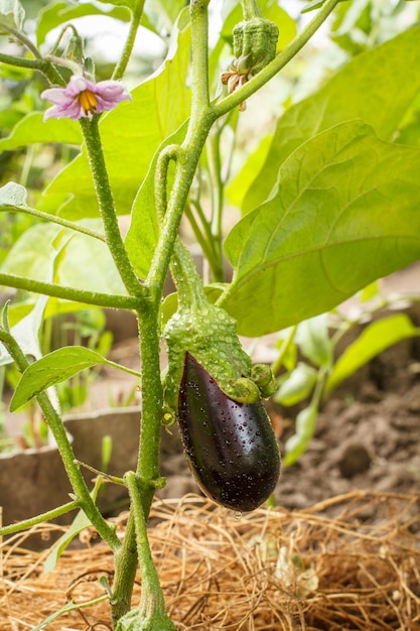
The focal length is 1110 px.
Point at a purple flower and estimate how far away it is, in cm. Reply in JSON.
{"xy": [84, 98], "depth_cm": 50.1}
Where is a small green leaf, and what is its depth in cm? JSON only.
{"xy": [53, 372], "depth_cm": 56.2}
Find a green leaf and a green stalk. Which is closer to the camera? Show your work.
Green leaf: at (129, 138), depth ≈ 73.4 cm
Green stalk: at (108, 205), depth ≈ 53.9 cm
Compare the depths: 53.9 < 73.4
Closer to the camera: green stalk
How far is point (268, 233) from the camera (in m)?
0.673
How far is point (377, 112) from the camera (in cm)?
87.3
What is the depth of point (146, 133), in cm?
72.9
